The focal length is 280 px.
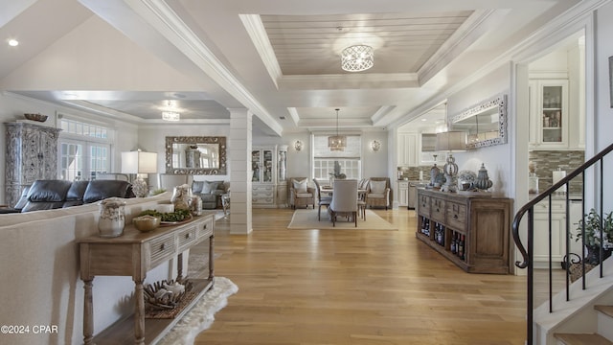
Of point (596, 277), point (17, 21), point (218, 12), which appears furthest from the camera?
point (17, 21)

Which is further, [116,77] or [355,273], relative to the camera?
[116,77]

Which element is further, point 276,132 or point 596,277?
point 276,132

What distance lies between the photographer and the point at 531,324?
1734 millimetres

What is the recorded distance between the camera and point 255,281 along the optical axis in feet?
9.86

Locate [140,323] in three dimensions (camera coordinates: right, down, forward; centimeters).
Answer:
(-98, 89, 164)

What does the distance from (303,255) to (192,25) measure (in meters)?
3.03

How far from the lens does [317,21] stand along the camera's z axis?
2982 millimetres

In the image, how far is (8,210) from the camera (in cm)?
348

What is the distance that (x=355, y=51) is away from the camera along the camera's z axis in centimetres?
340

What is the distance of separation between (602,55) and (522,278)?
2288 mm

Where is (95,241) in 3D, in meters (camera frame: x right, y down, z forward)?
(-1.18, 0.39, 1.56)

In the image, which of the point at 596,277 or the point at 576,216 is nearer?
the point at 596,277

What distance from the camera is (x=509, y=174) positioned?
3275 mm

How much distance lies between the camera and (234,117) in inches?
213

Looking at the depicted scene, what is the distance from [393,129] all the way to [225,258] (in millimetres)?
6513

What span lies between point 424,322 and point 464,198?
1790 millimetres

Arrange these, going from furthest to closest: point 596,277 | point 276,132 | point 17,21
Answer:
point 276,132
point 17,21
point 596,277

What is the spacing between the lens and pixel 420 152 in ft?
29.1

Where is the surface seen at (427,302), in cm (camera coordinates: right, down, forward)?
(110, 117, 253)

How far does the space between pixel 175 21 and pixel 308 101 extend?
307 centimetres

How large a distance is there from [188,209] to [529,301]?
2.55 meters

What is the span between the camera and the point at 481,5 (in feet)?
7.41
